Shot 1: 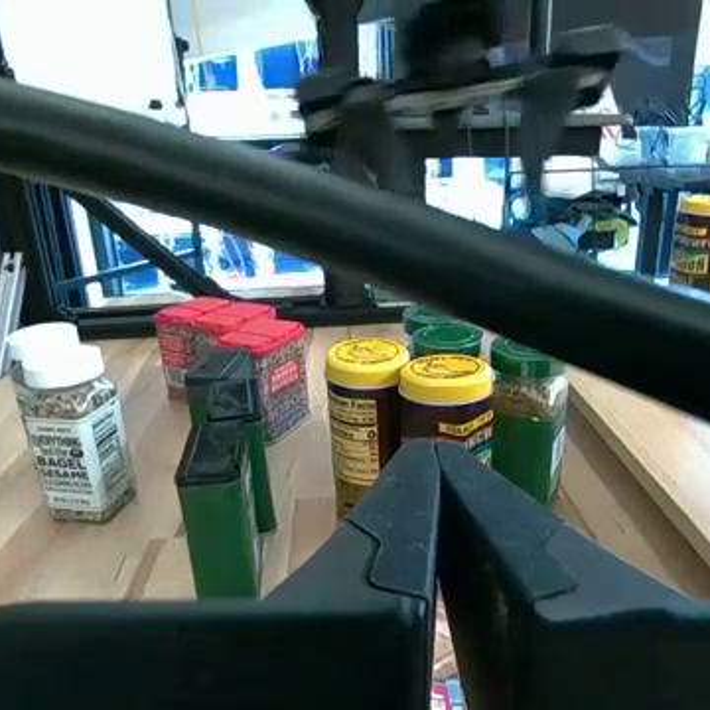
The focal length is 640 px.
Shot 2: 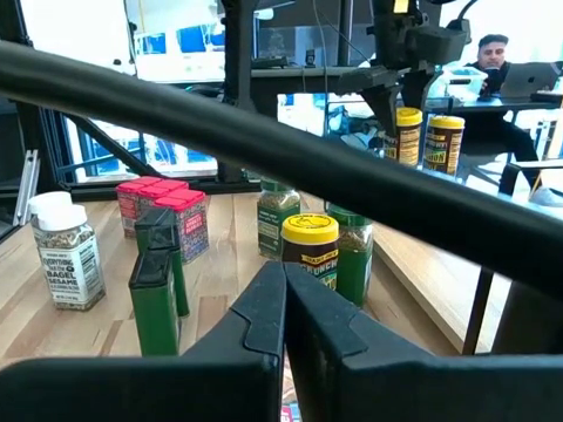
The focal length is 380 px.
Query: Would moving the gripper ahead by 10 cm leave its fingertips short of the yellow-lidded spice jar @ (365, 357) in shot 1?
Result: yes
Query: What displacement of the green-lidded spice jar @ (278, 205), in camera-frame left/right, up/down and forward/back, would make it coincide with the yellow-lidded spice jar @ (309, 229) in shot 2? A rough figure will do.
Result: 1 cm right, 2 cm down, 13 cm back
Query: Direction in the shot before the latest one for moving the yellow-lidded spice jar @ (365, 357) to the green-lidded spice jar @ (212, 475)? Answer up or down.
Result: down
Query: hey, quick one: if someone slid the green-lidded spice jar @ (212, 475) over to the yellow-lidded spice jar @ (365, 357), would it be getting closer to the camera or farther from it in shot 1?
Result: farther
